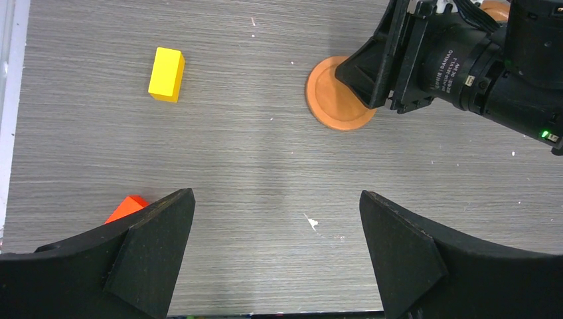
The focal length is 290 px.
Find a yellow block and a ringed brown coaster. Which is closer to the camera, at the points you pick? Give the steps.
Yellow block: at (166, 68), depth ≈ 29.8 cm
Ringed brown coaster: at (336, 107), depth ≈ 33.8 cm
Comparison: 29.8 < 33.8
Answer: yellow block
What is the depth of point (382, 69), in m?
0.242
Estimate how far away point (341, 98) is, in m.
0.340
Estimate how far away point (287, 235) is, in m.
0.323
